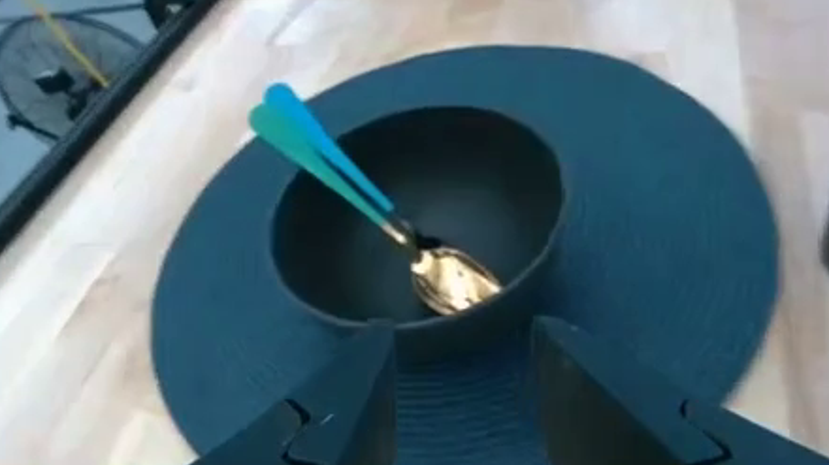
Q1. To put the green handle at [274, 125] at the image centre by turning the camera, should the camera turn right or left?
A1. left

Q2. Which side edge of the image is the green handle not close to, right or left?
A2. right

